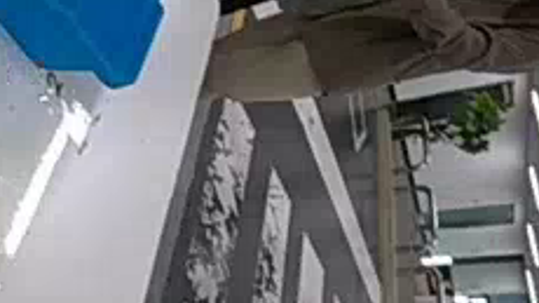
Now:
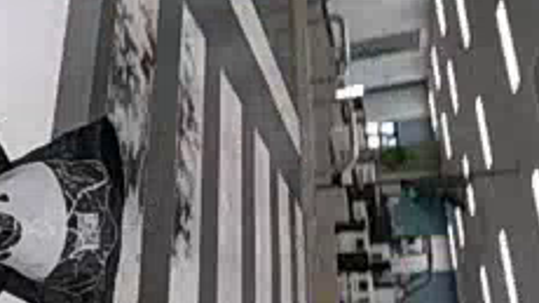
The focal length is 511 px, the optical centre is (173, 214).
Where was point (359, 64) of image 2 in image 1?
[447, 233]
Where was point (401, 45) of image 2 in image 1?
[494, 218]
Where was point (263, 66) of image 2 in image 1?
[346, 229]
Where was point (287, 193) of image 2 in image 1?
out of view
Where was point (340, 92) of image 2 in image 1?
[426, 260]
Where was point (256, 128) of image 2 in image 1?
[336, 293]
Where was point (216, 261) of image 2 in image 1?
out of view
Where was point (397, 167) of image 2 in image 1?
out of view
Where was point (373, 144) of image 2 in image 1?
out of view
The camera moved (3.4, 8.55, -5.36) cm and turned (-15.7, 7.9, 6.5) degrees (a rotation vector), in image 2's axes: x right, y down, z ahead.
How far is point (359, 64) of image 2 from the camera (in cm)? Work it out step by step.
Match in image 1: (447, 233)
Lens distortion: small
Without the rotation = (447, 233) rotated by (15.7, -7.9, -6.5) degrees = (362, 67)
Shift in x = 362 - 359 = 3 px, too small to triangulate
Estimated depth ≈ 799.0 cm
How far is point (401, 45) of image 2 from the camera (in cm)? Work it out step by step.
Match in image 1: (494, 218)
Lens distortion: small
Without the rotation = (494, 218) rotated by (15.7, -7.9, -6.5) degrees = (405, 48)
Shift in x = 405 - 401 = 4 px, too small to triangulate
Estimated depth ≈ 775.0 cm
